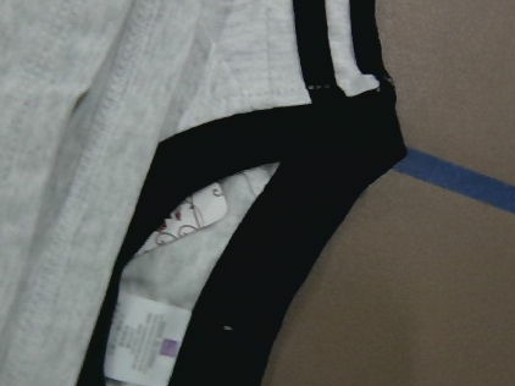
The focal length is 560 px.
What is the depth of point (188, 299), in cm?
17.8
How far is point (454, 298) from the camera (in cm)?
20.1
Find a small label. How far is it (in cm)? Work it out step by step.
Position in the image: (147, 330)
Edge pixels: (133, 383), (155, 302)
Size in the image = sqrt((155 - 133)**2 + (383 - 302)**2) = 84 px
Real size ~ 2.5 cm
Depth = focal length * real size / size in the image = 560 * 2.5 / 84 = 16.7 cm
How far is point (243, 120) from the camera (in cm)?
18.8
